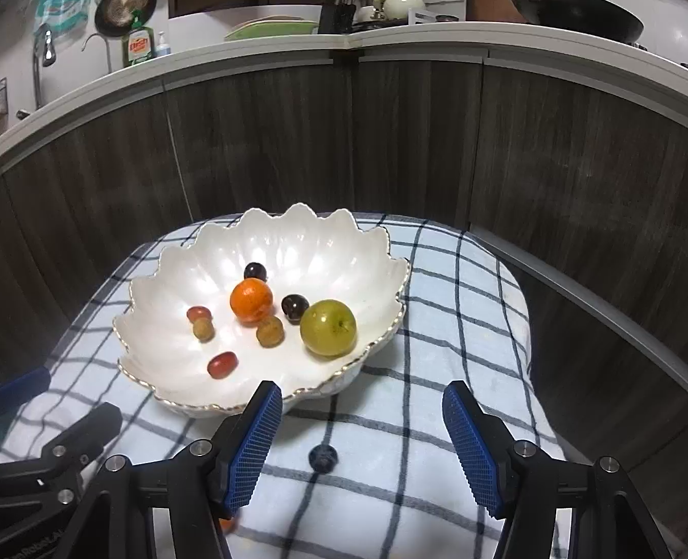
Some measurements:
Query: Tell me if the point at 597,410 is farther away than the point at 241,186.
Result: No.
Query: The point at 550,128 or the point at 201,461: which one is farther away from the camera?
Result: The point at 550,128.
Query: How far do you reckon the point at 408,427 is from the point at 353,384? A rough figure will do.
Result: Around 61mm.
